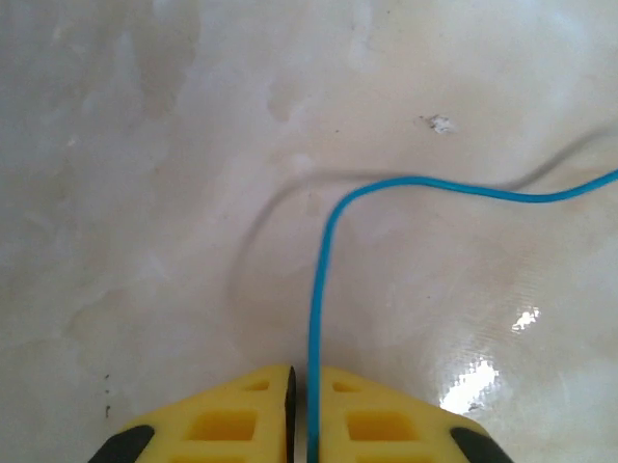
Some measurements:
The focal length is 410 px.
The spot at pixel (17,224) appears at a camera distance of 9.5 cm.
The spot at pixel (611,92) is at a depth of 9.0 cm.
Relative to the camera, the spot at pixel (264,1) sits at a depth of 9.2 cm.
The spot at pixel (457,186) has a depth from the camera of 9.2 cm.
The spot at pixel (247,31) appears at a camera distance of 9.2 cm.
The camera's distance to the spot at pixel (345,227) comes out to 9.3 cm.
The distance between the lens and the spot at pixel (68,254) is 9.5 cm.
